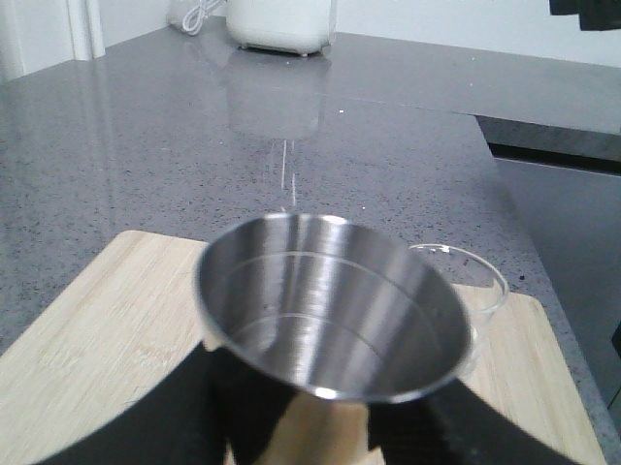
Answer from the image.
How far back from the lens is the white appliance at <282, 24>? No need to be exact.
870 mm.
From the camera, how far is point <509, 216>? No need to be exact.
440 mm.
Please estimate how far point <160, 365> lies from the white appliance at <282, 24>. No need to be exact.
761 mm.
